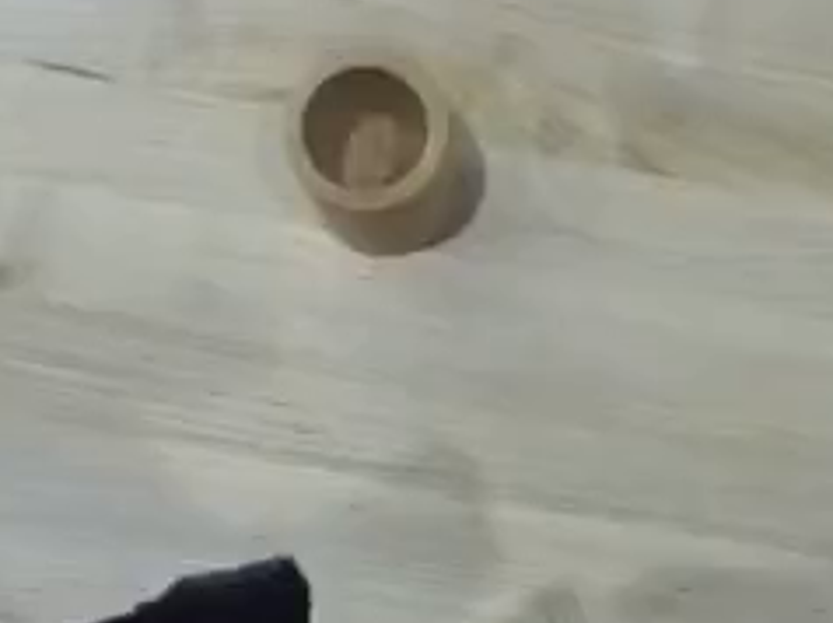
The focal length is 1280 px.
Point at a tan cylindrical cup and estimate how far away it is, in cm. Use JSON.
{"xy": [383, 148], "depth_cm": 46.8}
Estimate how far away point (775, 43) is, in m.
0.506
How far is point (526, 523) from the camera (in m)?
0.485
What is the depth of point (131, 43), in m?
0.495
